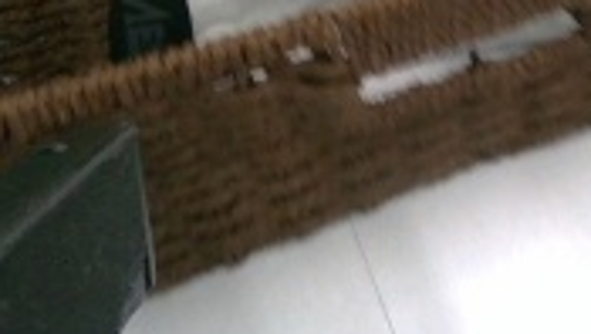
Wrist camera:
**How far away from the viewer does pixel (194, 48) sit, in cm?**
About 19 cm

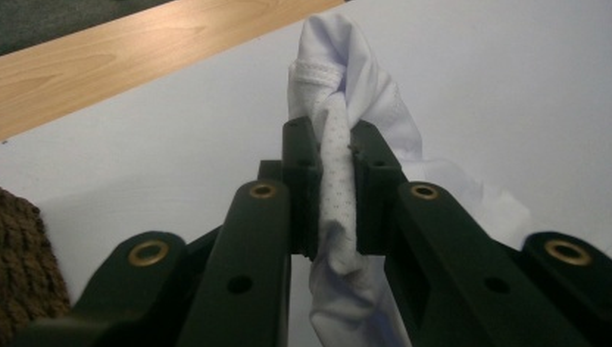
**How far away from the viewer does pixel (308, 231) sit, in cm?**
About 9 cm

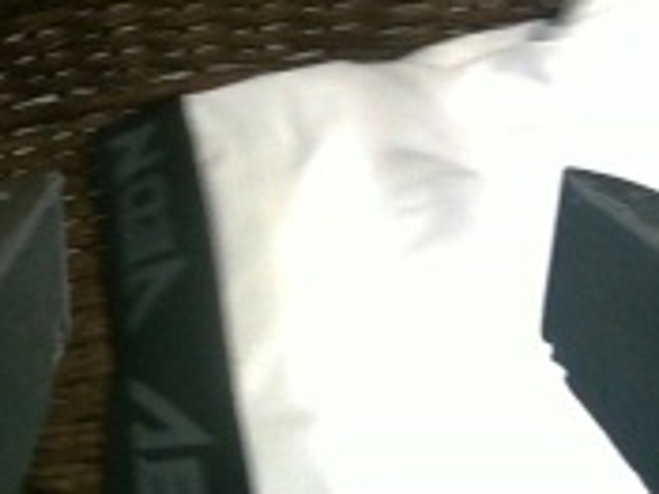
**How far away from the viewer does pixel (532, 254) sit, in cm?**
About 25 cm

